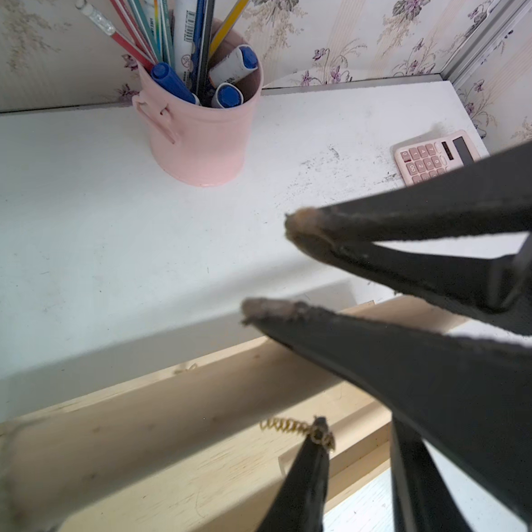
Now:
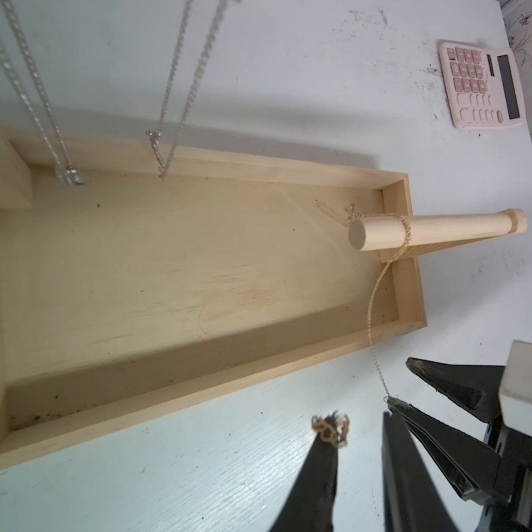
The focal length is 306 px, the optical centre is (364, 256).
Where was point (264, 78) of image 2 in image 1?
[231, 259]
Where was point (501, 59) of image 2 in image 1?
[457, 141]
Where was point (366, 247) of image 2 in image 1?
moved
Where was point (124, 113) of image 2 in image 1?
[117, 342]
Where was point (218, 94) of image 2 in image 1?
[193, 292]
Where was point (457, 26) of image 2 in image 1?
[410, 124]
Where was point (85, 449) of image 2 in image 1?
out of view
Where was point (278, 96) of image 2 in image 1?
[245, 270]
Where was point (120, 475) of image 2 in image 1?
out of view
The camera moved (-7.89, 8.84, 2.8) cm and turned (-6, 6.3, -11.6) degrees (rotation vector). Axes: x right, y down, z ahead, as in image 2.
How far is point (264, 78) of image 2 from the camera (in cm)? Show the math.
Same point in image 1: (231, 259)
Lens distortion: small, but non-square pixels can throw off triangulation
Estimated depth ~ 27.5 cm
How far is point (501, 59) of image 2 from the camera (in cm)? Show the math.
Same point in image 1: (457, 141)
Lens distortion: small, but non-square pixels can throw off triangulation
Estimated depth ~ 48.9 cm
